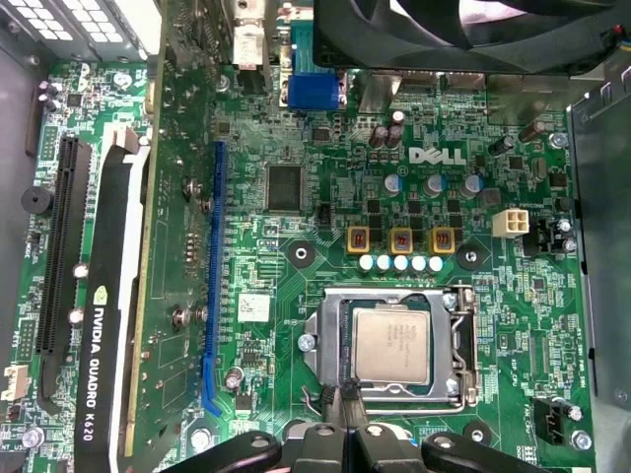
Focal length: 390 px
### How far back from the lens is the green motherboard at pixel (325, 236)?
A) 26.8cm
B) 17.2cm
B

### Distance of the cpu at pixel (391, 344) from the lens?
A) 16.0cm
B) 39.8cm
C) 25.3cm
A

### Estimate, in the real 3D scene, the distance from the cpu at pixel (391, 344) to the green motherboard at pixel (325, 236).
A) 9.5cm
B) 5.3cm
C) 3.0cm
B

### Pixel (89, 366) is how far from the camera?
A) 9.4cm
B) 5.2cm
A

